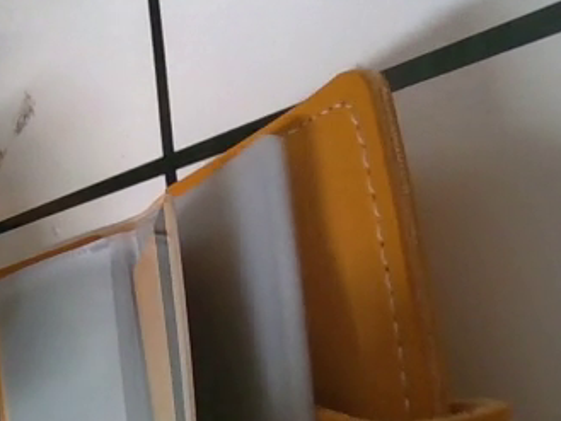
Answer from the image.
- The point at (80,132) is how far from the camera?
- 174 millimeters
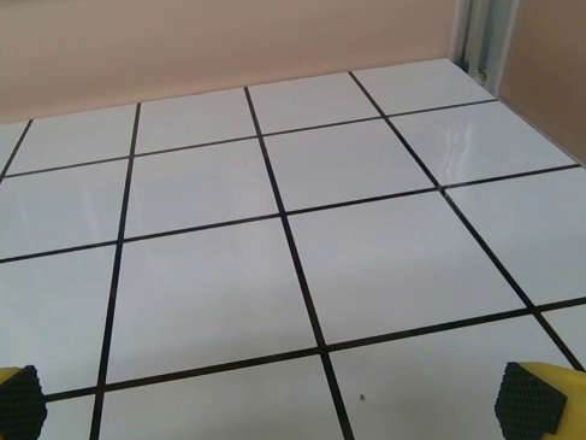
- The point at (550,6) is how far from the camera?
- 410 millimeters
